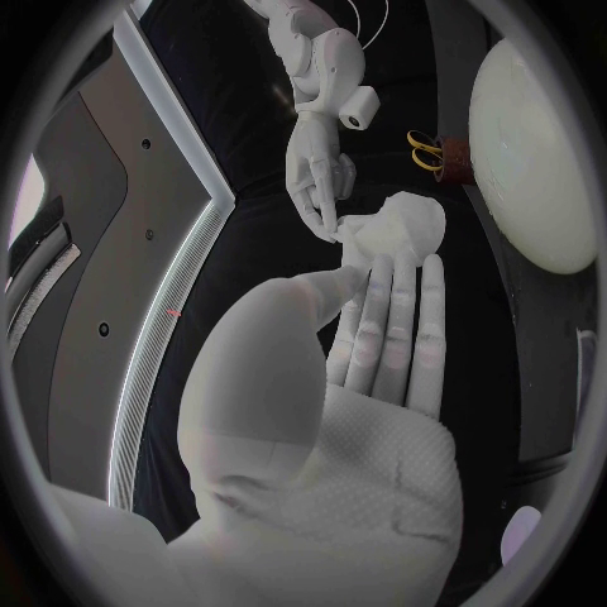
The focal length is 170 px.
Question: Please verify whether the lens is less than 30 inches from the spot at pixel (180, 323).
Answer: no

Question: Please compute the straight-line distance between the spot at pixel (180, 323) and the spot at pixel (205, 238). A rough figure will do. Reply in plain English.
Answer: As the crow flies, the spot at pixel (180, 323) to the spot at pixel (205, 238) is 24 inches.

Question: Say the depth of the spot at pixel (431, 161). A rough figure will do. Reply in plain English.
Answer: From where the picture was taken, the spot at pixel (431, 161) is about 11 inches away.

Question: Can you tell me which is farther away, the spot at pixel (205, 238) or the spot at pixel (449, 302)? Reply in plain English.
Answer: Looking at the spot at pixel (205, 238) and the spot at pixel (449, 302), the one further back is the spot at pixel (205, 238).

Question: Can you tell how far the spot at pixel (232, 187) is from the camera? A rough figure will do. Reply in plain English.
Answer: Relative to the camera, the spot at pixel (232, 187) sits at a depth of 56 inches.

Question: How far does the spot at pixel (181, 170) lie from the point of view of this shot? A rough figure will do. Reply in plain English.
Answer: The spot at pixel (181, 170) appears at a camera distance of 39 inches.

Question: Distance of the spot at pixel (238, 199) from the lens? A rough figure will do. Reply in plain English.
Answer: As far as I can tell, the spot at pixel (238, 199) is 59 inches from the camera.

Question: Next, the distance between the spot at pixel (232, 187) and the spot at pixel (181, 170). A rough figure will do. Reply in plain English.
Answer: Measured point to point, the spot at pixel (232, 187) and the spot at pixel (181, 170) are 20 inches apart.

